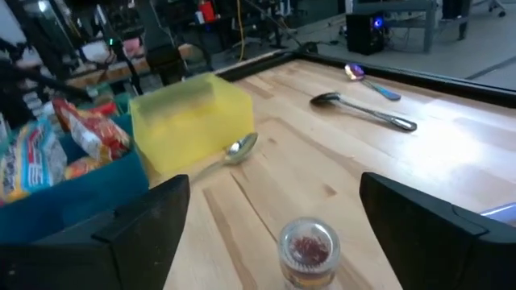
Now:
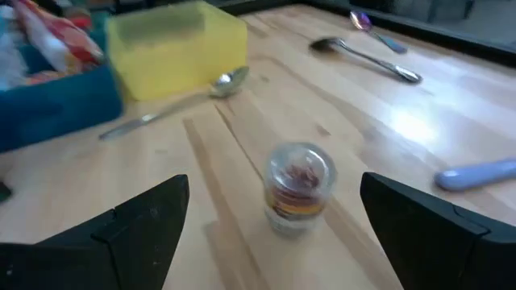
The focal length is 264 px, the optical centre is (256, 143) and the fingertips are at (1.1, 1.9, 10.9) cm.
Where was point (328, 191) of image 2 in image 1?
[336, 259]
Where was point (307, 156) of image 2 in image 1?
[314, 230]
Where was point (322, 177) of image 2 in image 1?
[328, 250]
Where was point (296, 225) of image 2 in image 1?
out of view
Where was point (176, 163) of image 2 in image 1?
[200, 235]
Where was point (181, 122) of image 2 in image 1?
[201, 192]
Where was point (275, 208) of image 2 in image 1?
[291, 280]
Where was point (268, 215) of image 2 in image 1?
[286, 284]
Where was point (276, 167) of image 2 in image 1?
[288, 243]
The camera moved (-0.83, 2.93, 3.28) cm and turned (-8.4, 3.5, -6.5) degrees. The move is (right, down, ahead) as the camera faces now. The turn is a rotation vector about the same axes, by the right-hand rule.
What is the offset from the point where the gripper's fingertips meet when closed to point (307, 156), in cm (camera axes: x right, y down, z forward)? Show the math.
Same point in image 1: (314, 230)
Lens distortion: small
Without the rotation = (314, 230) rotated by (8.4, -3.5, 6.5) degrees = (288, 193)
Shift in y = 193 - 156 = 37 px
Pixels from centre = 193 - 143 = 50 px
Depth = (focal length * move down - pixels from centre * move ahead) / shift = (264 * 2.93 - 50 * 3.28) / 37 = (773.52 - 164) / 37 = 609.52 / 37 = 16.5 cm
Right of the camera = (x - centre x) * depth / focal length = (307 - 256) * 16.5 / 264 = 3.2 cm
Down from the camera = (y - centre y) * depth / focal length = (156 - 143) * 16.5 / 264 = 0.8 cm
From the fingertips = (right, down, depth) - fingertips = (3.2, 0.8, 16.5) - (1.1, 1.9, 10.9) = (2.1, -1.1, 5.6) cm
If I closed now, would that point be between the fingertips? no
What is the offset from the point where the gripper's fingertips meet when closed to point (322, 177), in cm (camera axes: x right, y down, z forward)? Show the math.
Same point in image 1: (328, 250)
Lens distortion: small
Without the rotation = (328, 250) rotated by (8.4, -3.5, 6.5) degrees = (298, 212)
Shift in y = 212 - 177 = 35 px
Pixels from centre = 212 - 143 = 69 px
Depth = (focal length * move down - pixels from centre * move ahead) / shift = (264 * 2.93 - 69 * 3.28) / 35 = (773.52 - 226.32) / 35 = 547.2 / 35 = 15.6 cm
Right of the camera = (x - centre x) * depth / focal length = (322 - 256) * 15.6 / 264 = 3.9 cm
Down from the camera = (y - centre y) * depth / focal length = (177 - 143) * 15.6 / 264 = 2.0 cm
From the fingertips = (right, down, depth) - fingertips = (3.9, 2.0, 15.6) - (1.1, 1.9, 10.9) = (2.8, 0.1, 4.7) cm
If I closed now, would that point be between the fingertips? no
